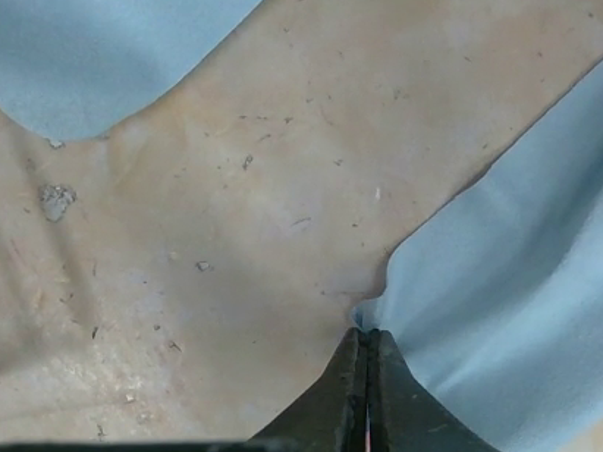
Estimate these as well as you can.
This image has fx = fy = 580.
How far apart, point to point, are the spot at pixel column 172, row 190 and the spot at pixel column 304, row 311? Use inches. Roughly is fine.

2 in

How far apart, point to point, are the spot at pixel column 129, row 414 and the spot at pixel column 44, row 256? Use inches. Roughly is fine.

2 in

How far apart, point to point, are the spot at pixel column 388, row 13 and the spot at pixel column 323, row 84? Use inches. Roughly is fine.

1 in

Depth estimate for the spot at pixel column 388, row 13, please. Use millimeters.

143 mm

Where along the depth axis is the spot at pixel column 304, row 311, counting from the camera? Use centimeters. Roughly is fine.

15 cm

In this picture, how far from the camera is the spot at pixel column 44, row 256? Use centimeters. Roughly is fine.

15 cm

